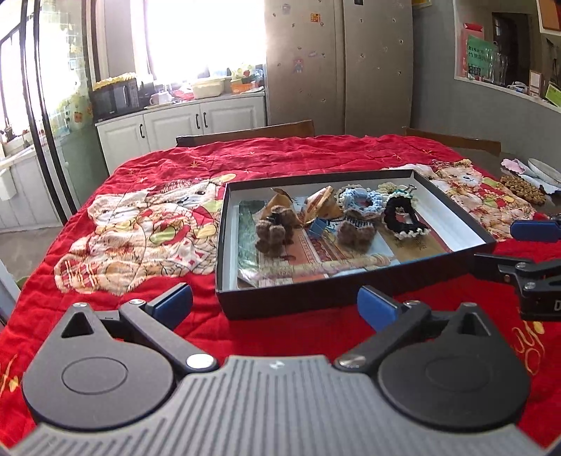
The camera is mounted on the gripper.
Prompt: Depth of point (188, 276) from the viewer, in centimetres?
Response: 27.7

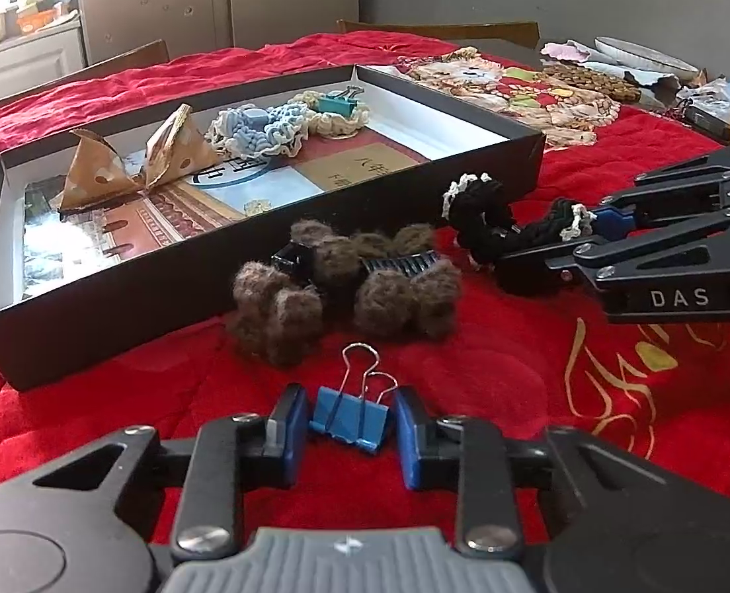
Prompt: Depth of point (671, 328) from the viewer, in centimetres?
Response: 20.0

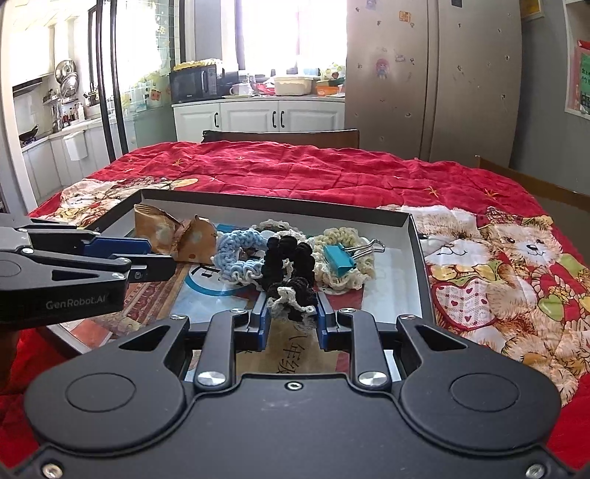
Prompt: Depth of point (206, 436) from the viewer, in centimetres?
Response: 3.8

